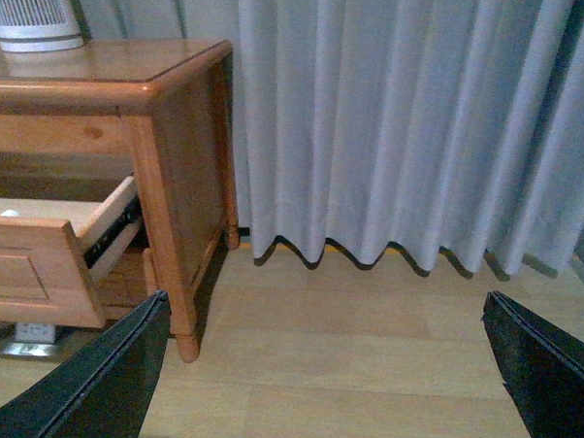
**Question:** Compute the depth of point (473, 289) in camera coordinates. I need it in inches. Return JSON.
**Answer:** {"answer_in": 35.4}

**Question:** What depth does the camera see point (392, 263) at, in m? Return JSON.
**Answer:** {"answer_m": 0.970}

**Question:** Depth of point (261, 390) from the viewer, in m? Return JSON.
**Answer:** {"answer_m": 0.672}

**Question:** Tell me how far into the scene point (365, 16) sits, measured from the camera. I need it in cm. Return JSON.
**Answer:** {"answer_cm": 69.8}

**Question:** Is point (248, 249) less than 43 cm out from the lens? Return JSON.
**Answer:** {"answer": false}

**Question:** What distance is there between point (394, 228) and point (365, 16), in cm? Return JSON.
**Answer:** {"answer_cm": 47.0}

